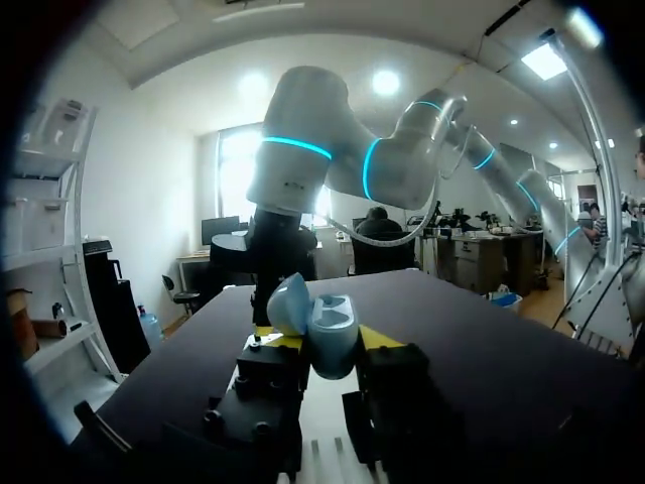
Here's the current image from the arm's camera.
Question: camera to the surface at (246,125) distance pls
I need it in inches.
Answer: 101.3 inches

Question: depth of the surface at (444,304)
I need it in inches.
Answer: 15.6 inches

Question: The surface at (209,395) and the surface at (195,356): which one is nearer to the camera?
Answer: The surface at (209,395)

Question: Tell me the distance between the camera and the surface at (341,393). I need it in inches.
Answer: 7.3 inches

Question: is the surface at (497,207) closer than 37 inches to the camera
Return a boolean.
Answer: False

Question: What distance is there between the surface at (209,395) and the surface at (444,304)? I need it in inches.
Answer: 17.7 inches

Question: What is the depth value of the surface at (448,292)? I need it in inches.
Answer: 17.8 inches

